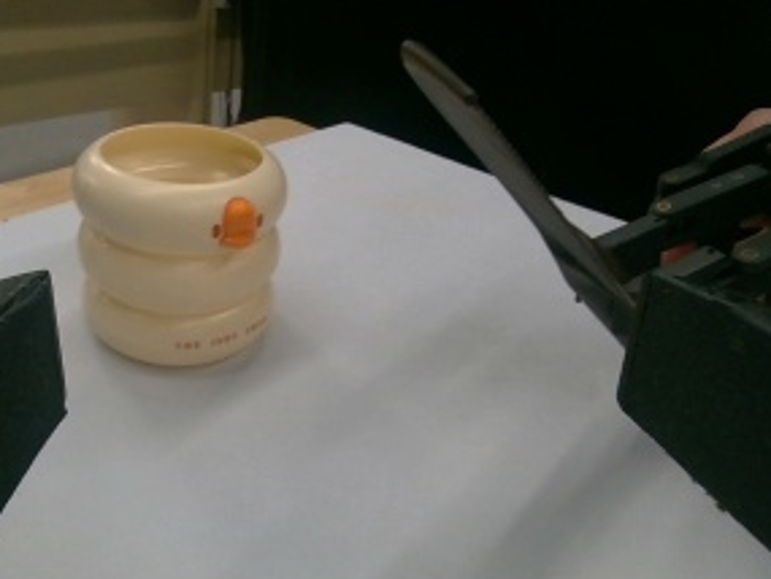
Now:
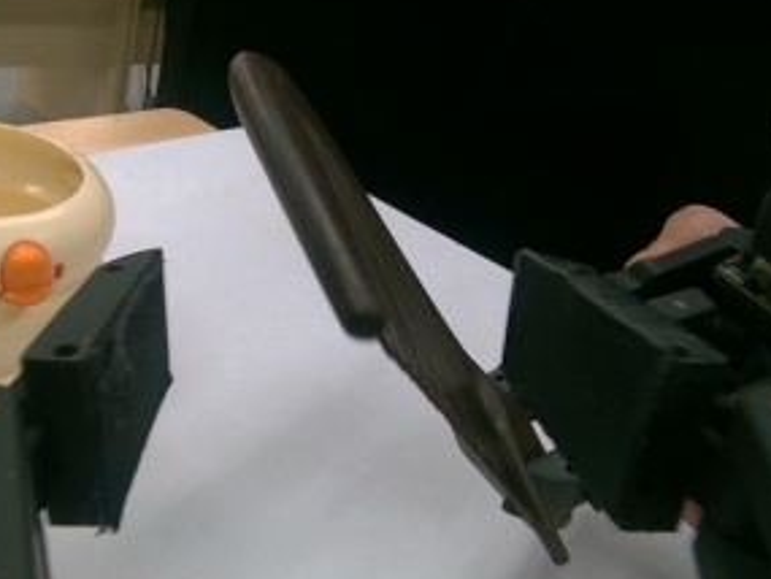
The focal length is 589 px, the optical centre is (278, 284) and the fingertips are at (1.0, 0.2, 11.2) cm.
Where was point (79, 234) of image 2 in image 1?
[269, 192]
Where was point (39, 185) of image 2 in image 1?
[222, 171]
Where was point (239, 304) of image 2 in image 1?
[374, 262]
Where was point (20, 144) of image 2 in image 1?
[205, 139]
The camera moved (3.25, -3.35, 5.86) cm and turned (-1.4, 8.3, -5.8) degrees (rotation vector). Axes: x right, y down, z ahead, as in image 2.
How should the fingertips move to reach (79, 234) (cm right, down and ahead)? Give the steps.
Match in image 1: (269, 192)
Lens distortion: small
Without the rotation = (269, 192) rotated by (1.4, -8.3, 5.8) degrees = (193, 171)
Shift in x = 193 - 79 = 114 px
Pixels from centre = 193 - 278 = -85 px
Depth = (focal length · move right - pixels from centre · move ahead) / shift = (589 · 3.25 - (-85) · 5.86) / 114 = (1914.25 - (-498.1)) / 114 = 2412.35 / 114 = 21.2 cm
Right of the camera = (x - centre x) · depth / focal length = (79 - 278) · 21.2 / 589 = -7.2 cm
Down from the camera = (y - centre y) · depth / focal length = (234 - 284) · 21.2 / 589 = -1.8 cm
Offset = (right, down, depth) - fingertips = (-7.2, -1.8, 21.2) - (1.0, 0.2, 11.2) = (-8.2, -2.0, 10.0) cm
Between the fingers? no
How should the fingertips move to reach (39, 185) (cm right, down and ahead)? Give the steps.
Match in image 1: (222, 171)
Lens distortion: small
Without the rotation = (222, 171) rotated by (1.4, -8.3, 5.8) degrees = (147, 144)
Shift in x = 147 - 39 = 108 px
Pixels from centre = 147 - 278 = -131 px
Depth = (focal length · move right - pixels from centre · move ahead) / shift = (589 · 3.25 - (-131) · 5.86) / 108 = (1914.25 - (-767.66)) / 108 = 2681.91 / 108 = 24.8 cm
Right of the camera = (x - centre x) · depth / focal length = (39 - 278) · 24.8 / 589 = -10.1 cm
Down from the camera = (y - centre y) · depth / focal length = (185 - 284) · 24.8 / 589 = -4.2 cm
Offset = (right, down, depth) - fingertips = (-10.1, -4.2, 24.8) - (1.0, 0.2, 11.2) = (-11.1, -4.4, 13.6) cm
Between the fingers? no
